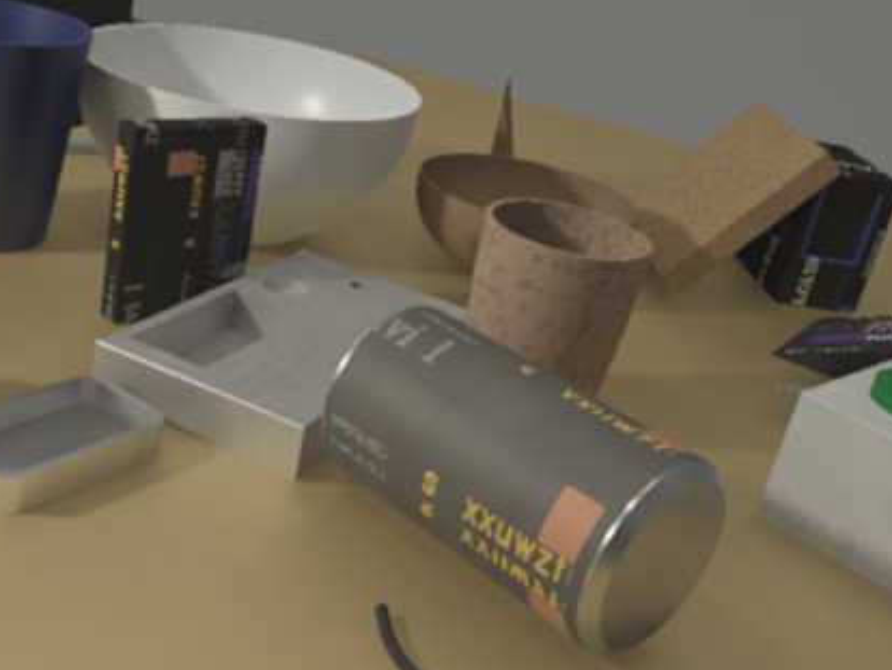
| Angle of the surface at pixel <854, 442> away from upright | 0 deg |
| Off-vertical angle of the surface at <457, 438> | 30 deg |
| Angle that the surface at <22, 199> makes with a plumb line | 8 deg |
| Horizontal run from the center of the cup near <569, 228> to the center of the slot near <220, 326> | 13 cm |
